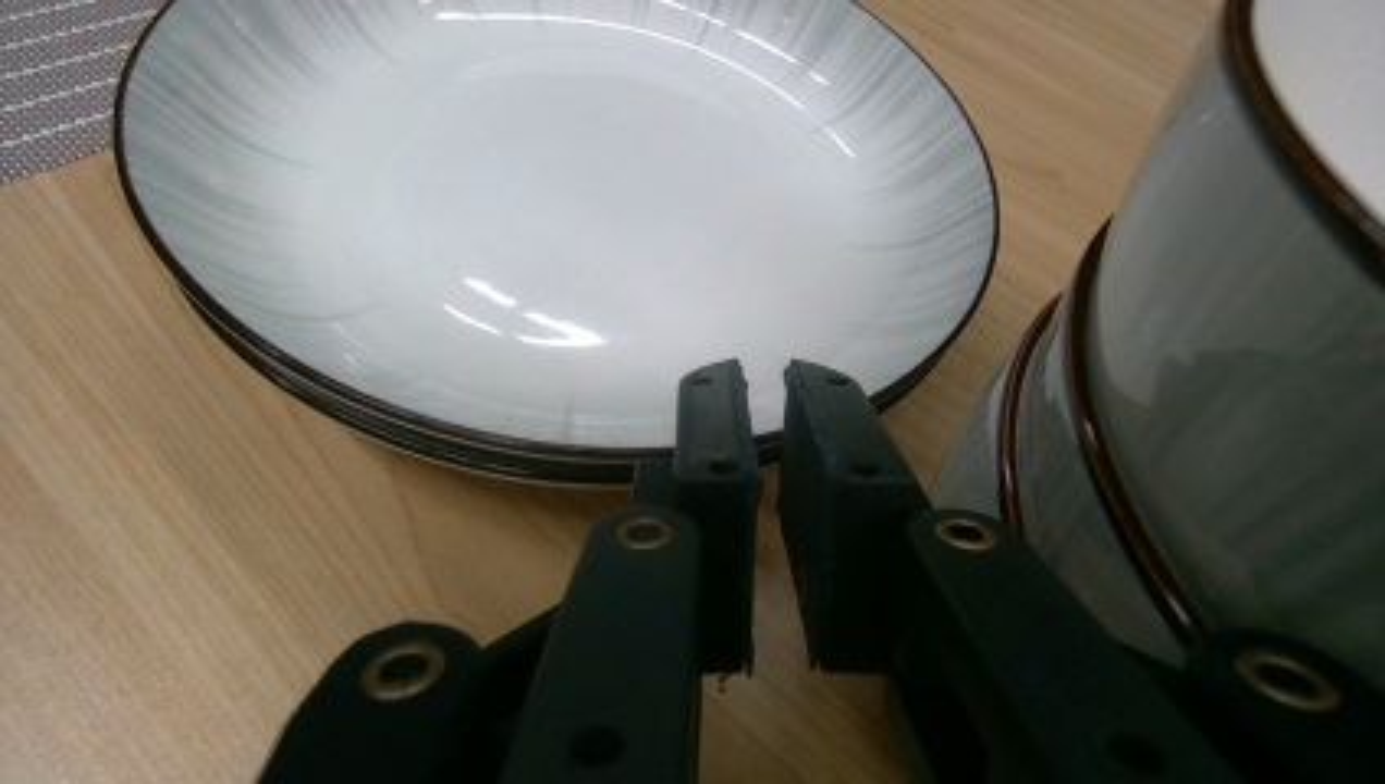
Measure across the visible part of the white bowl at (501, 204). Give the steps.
Physical size ≈ 15.7 cm
Edges: (151, 235), (994, 235)
Apparent size = 994 - 151 = 843 px
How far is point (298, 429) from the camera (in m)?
0.141
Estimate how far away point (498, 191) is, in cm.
17.7
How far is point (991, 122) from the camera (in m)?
0.257
